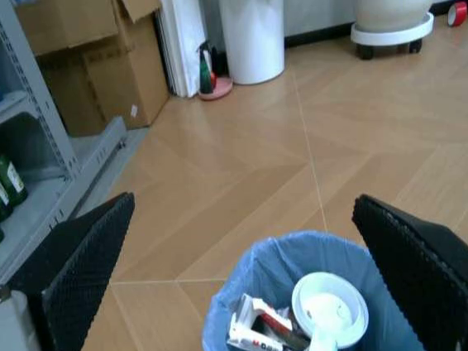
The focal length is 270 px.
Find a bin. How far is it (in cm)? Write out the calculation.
Location: (252, 20)
Endpoints: (225, 41), (283, 39)
Size in pixels = sqrt((283 - 225)^2 + (41 - 39)^2) = 58 px
True size ≈ 33.6 cm
Distance from the camera = focal length * true size / size in pixels = 270 * 33.6 / 58 = 156.4 cm
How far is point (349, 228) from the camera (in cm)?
72.8
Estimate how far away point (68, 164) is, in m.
0.983
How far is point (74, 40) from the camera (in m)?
1.259
